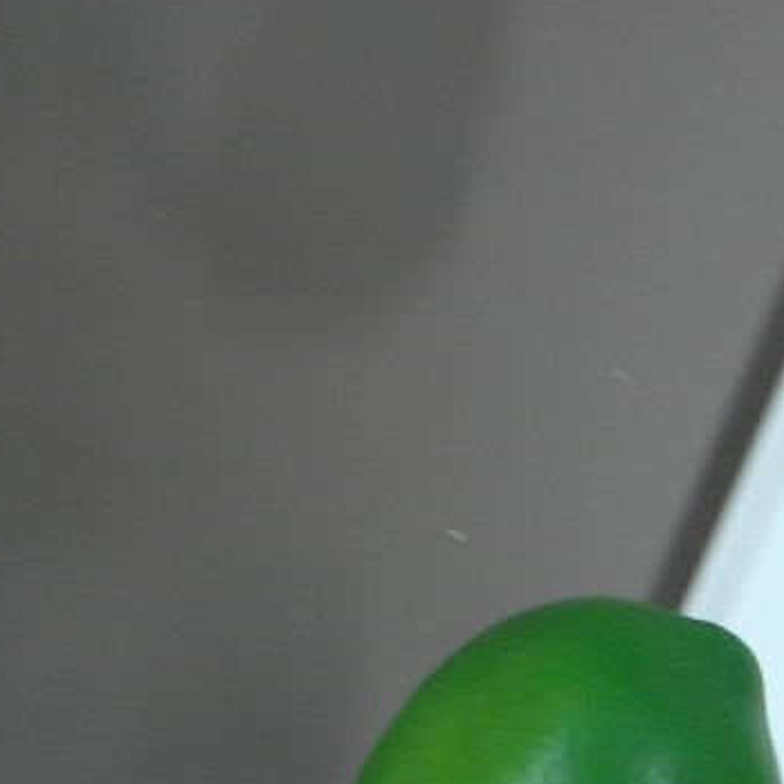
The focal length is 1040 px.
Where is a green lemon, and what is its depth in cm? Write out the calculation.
Location: (594, 717)
Edge pixels: (398, 716), (762, 716)
Size in pixels = 762 - 398 = 364 px
True size ~ 5.0 cm
Depth = focal length * true size / size in pixels = 1040 * 5.0 / 364 = 14.3 cm
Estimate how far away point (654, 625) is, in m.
0.144
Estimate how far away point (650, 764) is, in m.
0.128
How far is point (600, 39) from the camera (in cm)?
26.8
